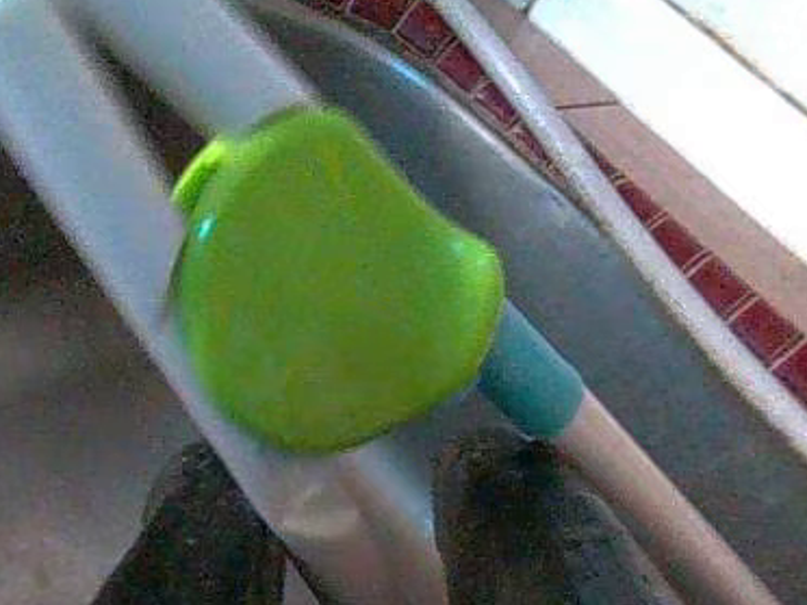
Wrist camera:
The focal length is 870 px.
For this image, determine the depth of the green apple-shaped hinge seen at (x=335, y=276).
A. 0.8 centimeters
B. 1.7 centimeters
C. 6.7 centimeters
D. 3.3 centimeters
C

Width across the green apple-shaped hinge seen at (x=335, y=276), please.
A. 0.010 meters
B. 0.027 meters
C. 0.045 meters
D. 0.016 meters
B

